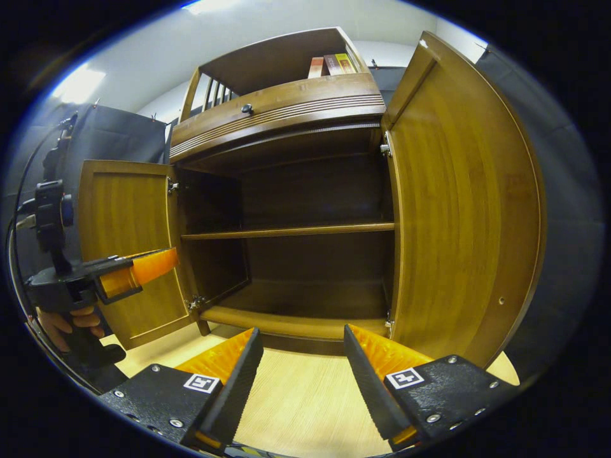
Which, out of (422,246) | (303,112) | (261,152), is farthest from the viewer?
(261,152)

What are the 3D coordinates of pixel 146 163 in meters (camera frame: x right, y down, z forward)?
(-0.424, -0.205, 0.398)

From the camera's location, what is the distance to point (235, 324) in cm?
48.2

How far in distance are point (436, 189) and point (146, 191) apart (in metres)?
0.603

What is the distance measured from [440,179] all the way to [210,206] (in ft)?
2.185

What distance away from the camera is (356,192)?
659mm

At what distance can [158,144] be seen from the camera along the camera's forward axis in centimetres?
105.5

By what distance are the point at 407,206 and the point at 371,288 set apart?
1.591ft

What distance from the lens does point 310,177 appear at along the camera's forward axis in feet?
2.306

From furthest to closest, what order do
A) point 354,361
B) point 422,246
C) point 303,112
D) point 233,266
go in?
point 233,266
point 303,112
point 422,246
point 354,361

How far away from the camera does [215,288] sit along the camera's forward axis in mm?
636

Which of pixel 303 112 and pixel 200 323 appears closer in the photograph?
pixel 303 112

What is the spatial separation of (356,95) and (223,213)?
611mm

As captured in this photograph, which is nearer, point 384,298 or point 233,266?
point 384,298

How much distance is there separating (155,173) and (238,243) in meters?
0.466

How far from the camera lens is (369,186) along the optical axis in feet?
2.107

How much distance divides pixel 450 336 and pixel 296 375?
0.411 m

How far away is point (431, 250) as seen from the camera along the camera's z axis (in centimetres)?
18.5

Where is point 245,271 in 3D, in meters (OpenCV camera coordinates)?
(-0.256, 0.205, 0.824)

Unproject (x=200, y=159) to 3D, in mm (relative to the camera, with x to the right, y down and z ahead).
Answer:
(-276, -212, 463)

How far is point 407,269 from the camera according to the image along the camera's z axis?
26.6 cm

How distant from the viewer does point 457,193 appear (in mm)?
125

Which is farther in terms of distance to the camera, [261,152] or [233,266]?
[233,266]
